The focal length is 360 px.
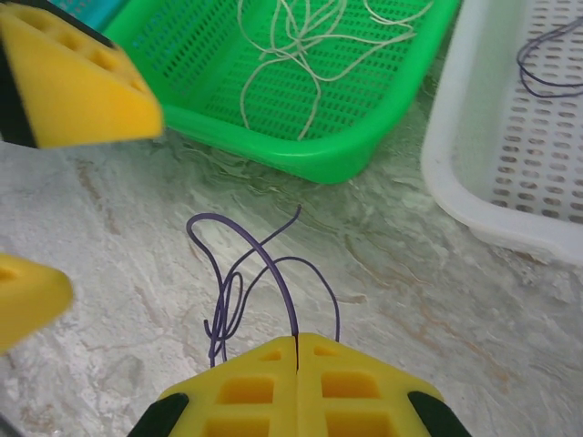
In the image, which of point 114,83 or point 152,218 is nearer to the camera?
point 114,83

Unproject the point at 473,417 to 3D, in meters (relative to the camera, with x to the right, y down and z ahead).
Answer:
(0.107, 0.118, 0.209)

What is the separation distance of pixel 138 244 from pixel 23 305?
0.254 meters

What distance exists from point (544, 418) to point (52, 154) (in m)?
0.501

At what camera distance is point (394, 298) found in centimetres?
24.8

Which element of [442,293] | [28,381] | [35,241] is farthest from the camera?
[35,241]

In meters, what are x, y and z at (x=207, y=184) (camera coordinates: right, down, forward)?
(-0.079, -0.032, 0.330)

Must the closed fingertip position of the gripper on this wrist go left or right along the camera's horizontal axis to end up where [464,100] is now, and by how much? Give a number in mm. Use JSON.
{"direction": "right", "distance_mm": 87}

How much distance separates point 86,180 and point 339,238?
0.275 m

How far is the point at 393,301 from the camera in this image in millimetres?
247

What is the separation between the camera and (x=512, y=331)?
0.729 feet

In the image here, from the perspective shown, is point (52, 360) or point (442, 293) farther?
point (52, 360)

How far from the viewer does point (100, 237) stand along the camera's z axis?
33.5cm

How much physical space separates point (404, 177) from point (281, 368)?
0.786ft

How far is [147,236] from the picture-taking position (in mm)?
322

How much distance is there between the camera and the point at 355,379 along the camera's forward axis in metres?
0.071

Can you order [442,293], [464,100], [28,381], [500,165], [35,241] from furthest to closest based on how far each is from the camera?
[35,241] → [28,381] → [500,165] → [442,293] → [464,100]

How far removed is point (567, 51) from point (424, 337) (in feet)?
0.859

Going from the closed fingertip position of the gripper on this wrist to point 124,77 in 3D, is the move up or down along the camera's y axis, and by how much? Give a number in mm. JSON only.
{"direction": "up", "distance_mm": 92}

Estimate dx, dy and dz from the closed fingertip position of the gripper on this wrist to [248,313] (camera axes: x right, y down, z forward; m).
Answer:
(-0.035, 0.036, 0.176)

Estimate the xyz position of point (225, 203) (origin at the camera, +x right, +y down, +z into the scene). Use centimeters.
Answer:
(-6.0, -1.4, 31.6)

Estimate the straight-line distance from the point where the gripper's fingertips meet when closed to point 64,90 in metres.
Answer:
0.133

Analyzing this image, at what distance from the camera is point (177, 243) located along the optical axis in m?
0.311

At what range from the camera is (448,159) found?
16.7 centimetres

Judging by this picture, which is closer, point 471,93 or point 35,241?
point 471,93

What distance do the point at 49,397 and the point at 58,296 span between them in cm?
26.6

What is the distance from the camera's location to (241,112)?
34.7cm
